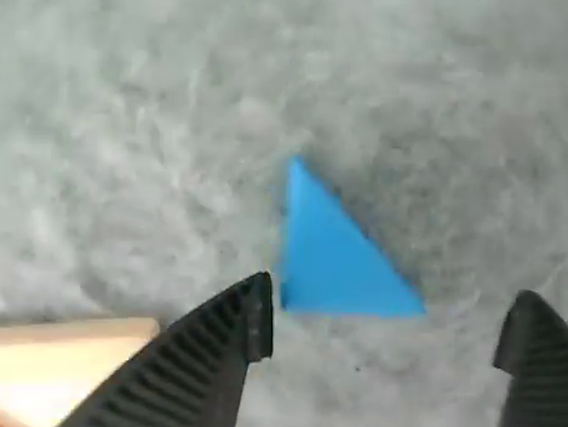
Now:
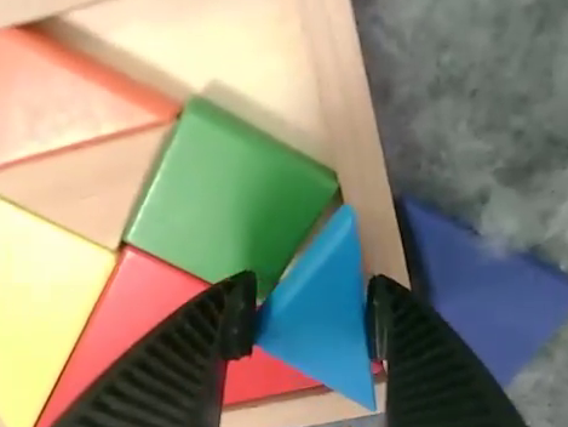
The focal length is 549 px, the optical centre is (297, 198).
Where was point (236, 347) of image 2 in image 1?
on the gripper
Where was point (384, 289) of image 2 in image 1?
on the gripper
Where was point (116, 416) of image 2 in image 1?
on the gripper
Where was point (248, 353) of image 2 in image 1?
on the gripper
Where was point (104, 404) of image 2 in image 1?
on the gripper
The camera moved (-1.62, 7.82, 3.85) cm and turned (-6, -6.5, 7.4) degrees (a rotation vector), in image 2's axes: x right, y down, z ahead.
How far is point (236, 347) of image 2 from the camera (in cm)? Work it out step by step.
In image 1: it moves with the camera, so can't triangulate
Depth ≈ 11.2 cm
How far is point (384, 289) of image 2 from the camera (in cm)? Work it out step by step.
In image 1: it moves with the camera, so can't triangulate
Depth ≈ 12.6 cm
